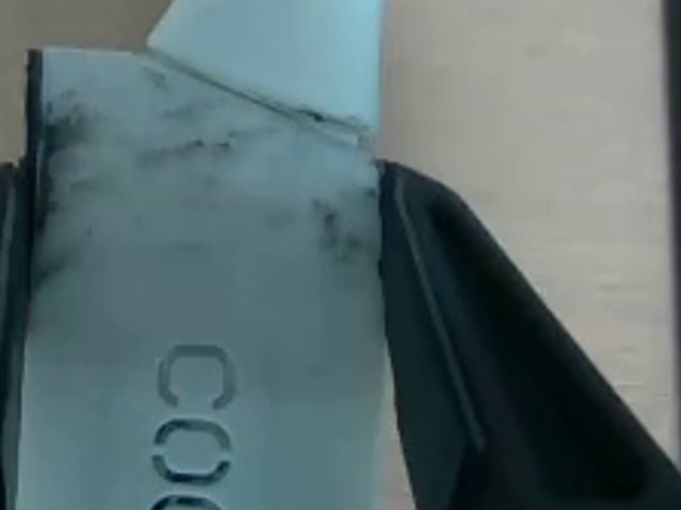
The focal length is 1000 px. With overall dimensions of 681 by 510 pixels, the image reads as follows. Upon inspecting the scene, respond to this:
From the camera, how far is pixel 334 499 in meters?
0.134

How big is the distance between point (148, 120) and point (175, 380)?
3.8 cm

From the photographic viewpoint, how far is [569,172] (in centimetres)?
24.9

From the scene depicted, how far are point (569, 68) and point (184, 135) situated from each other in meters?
0.138

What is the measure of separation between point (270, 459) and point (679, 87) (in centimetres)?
16.7

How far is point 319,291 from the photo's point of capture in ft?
0.465

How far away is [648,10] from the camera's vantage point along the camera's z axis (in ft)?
0.858

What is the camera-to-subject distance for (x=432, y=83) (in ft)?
0.807

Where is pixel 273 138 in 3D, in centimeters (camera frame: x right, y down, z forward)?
(-1.0, -1.7, 14.6)

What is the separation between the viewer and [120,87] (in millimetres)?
142

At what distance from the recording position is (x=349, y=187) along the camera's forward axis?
0.486ft

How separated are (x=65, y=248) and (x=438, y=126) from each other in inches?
5.03

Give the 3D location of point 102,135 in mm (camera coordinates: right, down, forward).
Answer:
(-34, -17, 140)

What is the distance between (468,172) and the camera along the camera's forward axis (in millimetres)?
243

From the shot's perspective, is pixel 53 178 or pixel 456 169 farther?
pixel 456 169

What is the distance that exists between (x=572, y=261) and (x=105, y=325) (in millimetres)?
140

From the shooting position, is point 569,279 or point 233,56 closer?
point 233,56

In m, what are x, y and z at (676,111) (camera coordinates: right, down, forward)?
(0.078, -0.035, 0.257)

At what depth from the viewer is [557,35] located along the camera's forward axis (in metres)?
0.256
